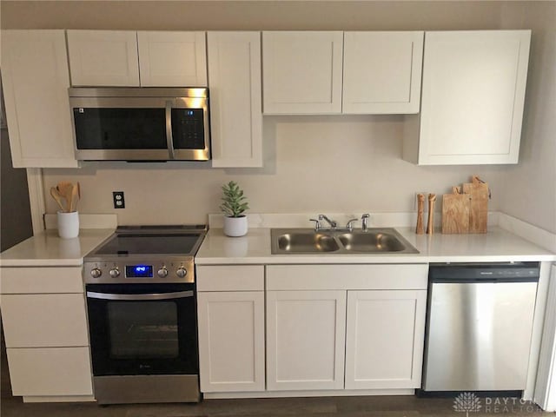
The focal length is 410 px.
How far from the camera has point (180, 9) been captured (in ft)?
8.41

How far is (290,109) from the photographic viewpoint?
7.85 feet

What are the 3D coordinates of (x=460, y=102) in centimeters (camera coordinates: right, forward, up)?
(106, 239, 62)

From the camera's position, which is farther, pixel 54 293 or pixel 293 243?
pixel 293 243

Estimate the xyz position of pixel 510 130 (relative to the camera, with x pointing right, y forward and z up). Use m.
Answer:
(1.37, 2.43, 0.46)

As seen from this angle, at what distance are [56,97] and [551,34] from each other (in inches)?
110

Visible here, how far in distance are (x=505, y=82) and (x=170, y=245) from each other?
2167 mm

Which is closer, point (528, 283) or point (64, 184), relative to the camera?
point (528, 283)

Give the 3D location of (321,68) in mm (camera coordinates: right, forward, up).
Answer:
(244, 2342, 797)

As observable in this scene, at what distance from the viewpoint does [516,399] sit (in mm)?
2422

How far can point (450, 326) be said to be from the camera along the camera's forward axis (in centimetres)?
227

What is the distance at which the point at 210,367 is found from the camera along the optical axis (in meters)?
2.33

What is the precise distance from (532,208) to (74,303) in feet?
8.83

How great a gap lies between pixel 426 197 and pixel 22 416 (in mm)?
2781

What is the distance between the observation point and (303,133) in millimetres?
2729

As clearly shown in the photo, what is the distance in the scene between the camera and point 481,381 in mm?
2361

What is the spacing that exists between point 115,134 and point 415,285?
187 centimetres

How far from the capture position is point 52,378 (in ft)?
7.62

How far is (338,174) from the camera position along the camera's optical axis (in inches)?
110

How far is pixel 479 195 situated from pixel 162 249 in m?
2.05

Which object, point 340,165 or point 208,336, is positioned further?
point 340,165
